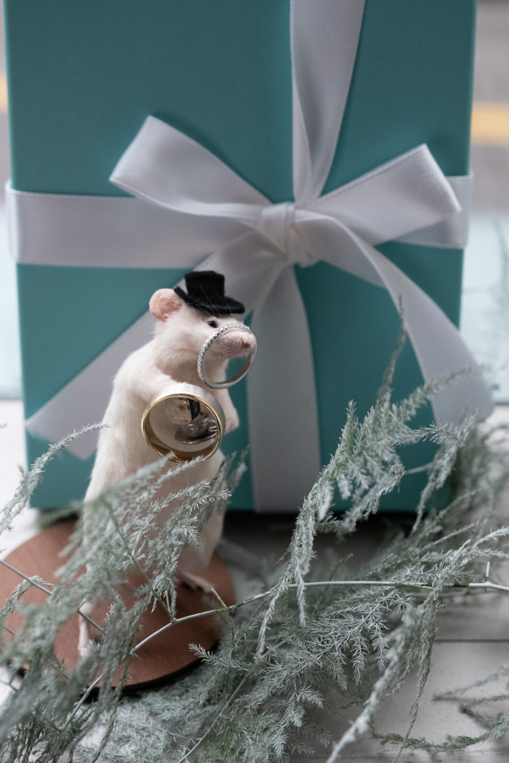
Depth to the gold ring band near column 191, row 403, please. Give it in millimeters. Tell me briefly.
It's about 307 millimetres away.
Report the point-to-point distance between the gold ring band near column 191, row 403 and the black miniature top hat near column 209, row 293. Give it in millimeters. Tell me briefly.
Around 30 millimetres.
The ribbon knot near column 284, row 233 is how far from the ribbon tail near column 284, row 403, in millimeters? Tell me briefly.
My estimate is 57 millimetres.
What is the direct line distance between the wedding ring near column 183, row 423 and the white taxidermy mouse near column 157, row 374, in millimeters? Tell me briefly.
I get 15 millimetres.
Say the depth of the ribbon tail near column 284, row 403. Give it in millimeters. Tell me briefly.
About 370 millimetres from the camera.
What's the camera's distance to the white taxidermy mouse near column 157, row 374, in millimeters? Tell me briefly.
The depth is 310 millimetres.
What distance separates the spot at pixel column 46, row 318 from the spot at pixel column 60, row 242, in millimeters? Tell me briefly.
About 26 millimetres apart.
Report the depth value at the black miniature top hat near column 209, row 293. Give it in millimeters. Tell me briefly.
It's 314 millimetres away.
